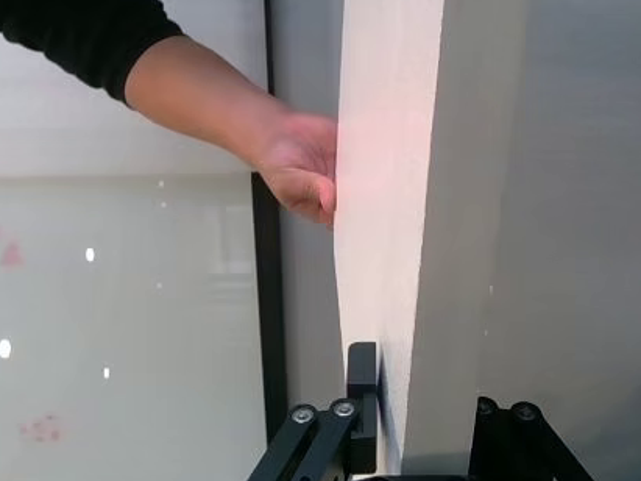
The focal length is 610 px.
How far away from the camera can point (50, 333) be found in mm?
1411

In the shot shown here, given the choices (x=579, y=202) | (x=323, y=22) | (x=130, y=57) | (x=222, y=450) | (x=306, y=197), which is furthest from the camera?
(x=222, y=450)

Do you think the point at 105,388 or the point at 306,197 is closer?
the point at 306,197

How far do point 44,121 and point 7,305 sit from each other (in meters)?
0.42

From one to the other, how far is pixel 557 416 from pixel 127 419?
3.451 feet

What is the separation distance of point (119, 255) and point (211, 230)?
8.05 inches

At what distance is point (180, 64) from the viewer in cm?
61.4

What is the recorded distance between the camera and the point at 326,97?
1249mm

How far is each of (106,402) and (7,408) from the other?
0.733 ft

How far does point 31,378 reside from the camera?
4.756 feet

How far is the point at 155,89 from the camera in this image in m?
0.62

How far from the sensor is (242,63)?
120.7 cm

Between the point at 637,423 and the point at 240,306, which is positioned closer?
the point at 240,306

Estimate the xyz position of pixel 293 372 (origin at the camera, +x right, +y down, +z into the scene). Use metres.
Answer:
(-0.059, 0.305, 1.453)

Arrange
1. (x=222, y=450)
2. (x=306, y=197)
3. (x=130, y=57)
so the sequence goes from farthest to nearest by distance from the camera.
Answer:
(x=222, y=450) > (x=130, y=57) > (x=306, y=197)

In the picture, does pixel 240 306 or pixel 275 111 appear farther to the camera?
pixel 240 306

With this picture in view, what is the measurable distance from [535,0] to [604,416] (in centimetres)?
104.3

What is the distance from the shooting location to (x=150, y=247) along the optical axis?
1.35 m

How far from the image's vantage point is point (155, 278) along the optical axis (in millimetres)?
1371

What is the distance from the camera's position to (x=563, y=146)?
4.285 ft

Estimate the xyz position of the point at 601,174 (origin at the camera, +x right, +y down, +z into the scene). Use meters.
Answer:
(0.635, -0.149, 1.331)

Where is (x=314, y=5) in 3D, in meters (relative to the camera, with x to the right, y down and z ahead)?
(-0.012, -0.466, 1.192)

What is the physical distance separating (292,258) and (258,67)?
41.4cm
